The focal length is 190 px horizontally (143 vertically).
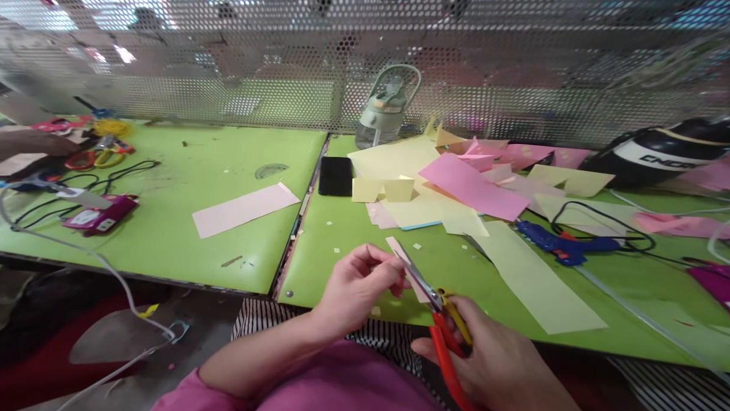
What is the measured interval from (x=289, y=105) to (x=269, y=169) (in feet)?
1.565

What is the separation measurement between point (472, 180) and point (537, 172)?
0.183 m

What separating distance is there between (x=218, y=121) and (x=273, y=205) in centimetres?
53.6

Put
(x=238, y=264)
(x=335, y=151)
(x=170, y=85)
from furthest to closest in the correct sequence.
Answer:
(x=170, y=85) → (x=335, y=151) → (x=238, y=264)

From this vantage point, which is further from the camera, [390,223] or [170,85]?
[170,85]

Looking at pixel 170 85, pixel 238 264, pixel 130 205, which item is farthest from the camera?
pixel 170 85

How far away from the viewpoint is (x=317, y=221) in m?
0.350

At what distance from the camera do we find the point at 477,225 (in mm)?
412

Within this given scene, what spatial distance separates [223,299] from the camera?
2.752 ft

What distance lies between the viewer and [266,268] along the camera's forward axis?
267mm

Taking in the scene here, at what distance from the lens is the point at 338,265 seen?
210mm

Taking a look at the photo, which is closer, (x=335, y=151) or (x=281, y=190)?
(x=281, y=190)

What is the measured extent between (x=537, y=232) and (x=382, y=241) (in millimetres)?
275

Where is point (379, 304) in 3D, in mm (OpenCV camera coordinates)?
(17, 182, 280)

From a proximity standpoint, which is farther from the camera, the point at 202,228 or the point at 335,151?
the point at 335,151

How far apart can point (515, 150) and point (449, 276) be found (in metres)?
0.468

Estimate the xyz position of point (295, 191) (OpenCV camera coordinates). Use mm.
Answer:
(-150, -41, 388)

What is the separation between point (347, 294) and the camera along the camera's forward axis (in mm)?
187

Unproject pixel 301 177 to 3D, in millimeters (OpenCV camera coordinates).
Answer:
(-148, -88, 421)

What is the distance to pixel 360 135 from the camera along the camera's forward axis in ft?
1.702

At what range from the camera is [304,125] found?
0.580 metres

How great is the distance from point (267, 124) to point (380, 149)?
15.47 inches

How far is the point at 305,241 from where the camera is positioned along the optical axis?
12.56 inches
